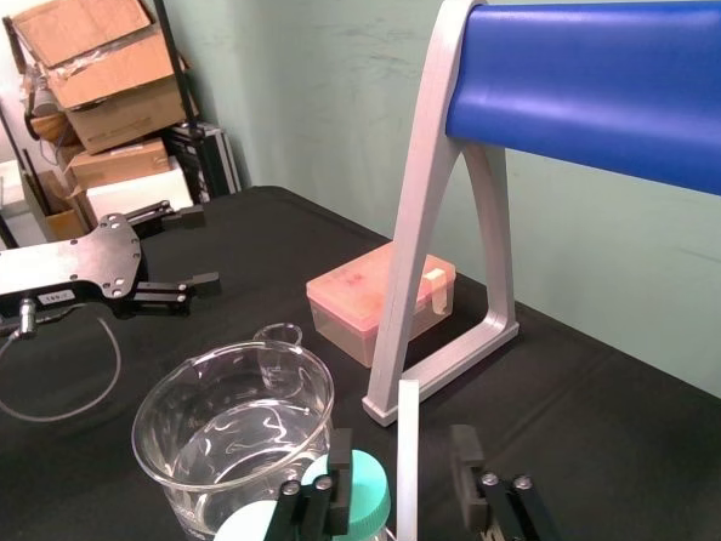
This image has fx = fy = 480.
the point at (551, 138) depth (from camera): 23 cm
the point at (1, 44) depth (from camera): 207 cm
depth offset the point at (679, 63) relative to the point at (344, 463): 4 cm
